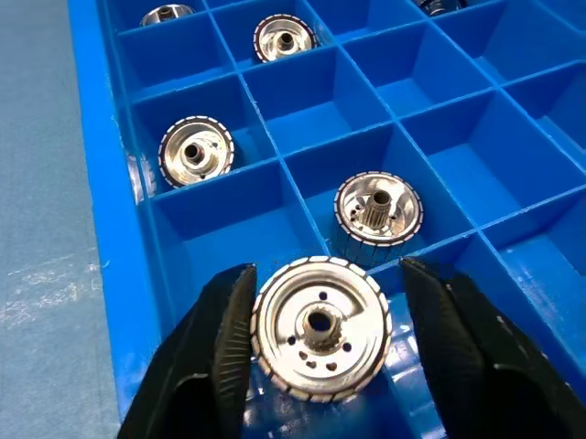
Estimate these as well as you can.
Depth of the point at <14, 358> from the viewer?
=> Its depth is about 148 mm.
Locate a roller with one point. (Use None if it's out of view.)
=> <320, 339>
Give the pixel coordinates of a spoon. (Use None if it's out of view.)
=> None
